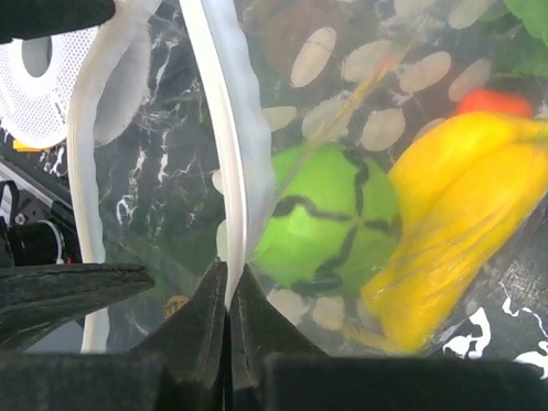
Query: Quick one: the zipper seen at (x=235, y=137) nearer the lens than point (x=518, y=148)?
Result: Yes.
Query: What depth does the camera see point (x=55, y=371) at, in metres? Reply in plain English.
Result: Looking through the camera, point (x=55, y=371) is about 0.033 metres away.
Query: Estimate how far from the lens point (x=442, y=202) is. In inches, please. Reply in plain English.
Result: The range from the camera to point (x=442, y=202) is 9.6 inches.
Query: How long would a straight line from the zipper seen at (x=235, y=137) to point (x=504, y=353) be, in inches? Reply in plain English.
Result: The distance from the zipper seen at (x=235, y=137) to point (x=504, y=353) is 11.9 inches.
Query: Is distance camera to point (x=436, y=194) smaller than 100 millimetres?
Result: No.
